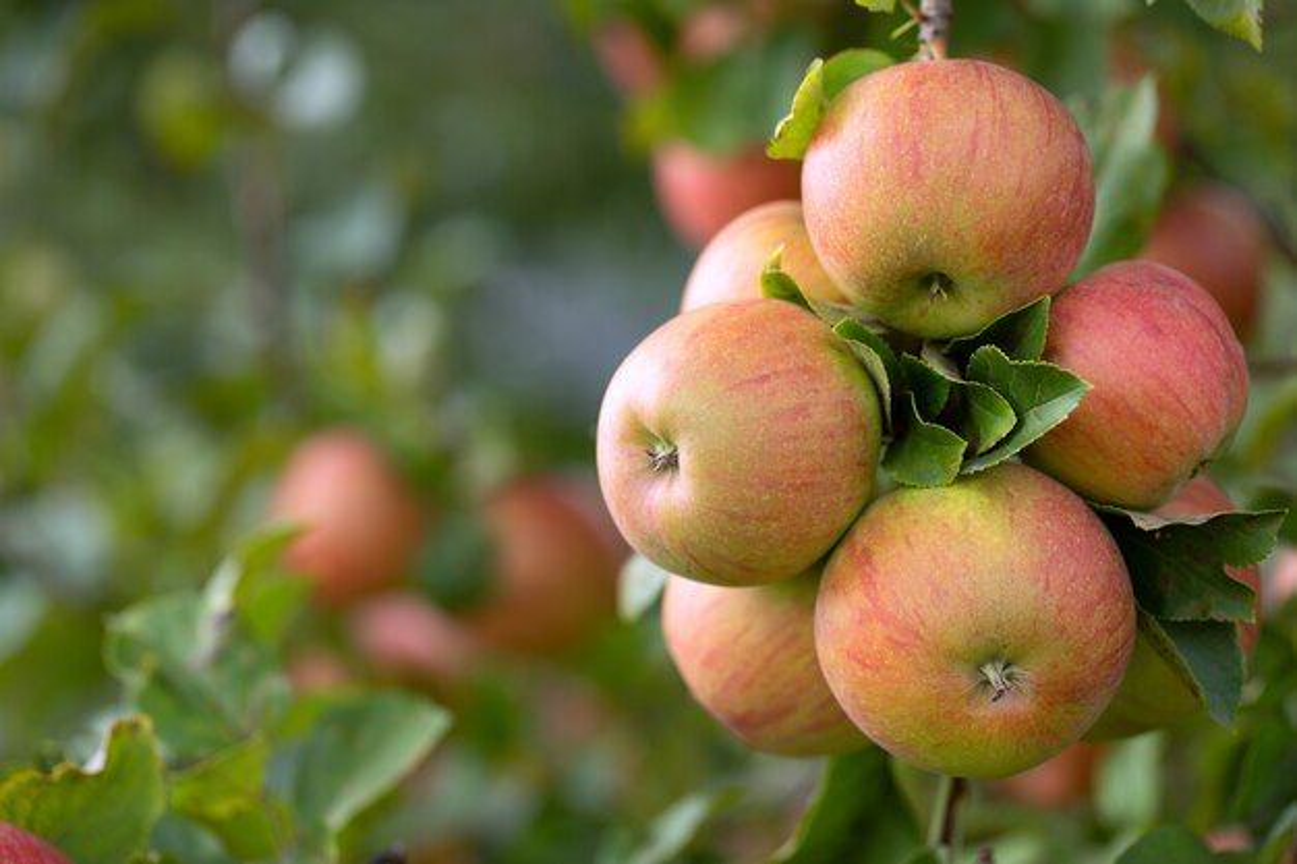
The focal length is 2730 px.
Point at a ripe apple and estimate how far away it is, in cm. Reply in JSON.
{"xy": [976, 622], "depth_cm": 63.2}
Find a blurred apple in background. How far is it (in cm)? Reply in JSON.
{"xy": [349, 514], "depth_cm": 114.0}
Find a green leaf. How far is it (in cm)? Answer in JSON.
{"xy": [1123, 173], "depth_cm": 79.4}
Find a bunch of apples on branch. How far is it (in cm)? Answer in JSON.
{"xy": [935, 446], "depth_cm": 65.7}
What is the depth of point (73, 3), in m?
1.277
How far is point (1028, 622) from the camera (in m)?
0.632
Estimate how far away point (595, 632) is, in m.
1.214
